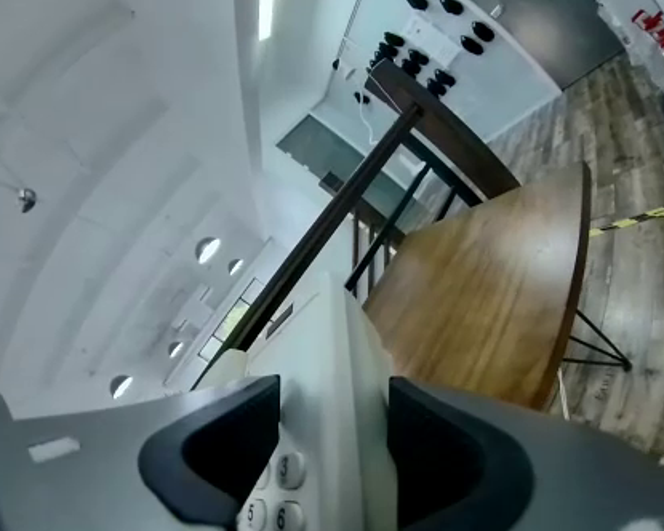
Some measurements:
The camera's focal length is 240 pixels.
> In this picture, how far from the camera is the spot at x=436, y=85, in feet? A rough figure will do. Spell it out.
nine feet
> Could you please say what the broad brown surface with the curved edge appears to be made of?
Wood
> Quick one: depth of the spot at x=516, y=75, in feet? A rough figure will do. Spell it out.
seven feet
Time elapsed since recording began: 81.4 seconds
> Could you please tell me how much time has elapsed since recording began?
81.4 seconds
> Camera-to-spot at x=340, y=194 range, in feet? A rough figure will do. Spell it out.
three feet
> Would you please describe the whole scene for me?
The view is tilted, showing a bright room with white walls, a white ceiling with round lights, and a wood-look floor. Brown wooden furniture with dark bars stands in the middle, and several dark rounded objects are visible near the top. In the foreground, dark gripper jaws are on either side of a pale object with numbered buttons.
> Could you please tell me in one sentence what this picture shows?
A gripper with dark jaws is around a pale object with numbered buttons, in a bright room with brown wooden furniture seen at a tilted angle.
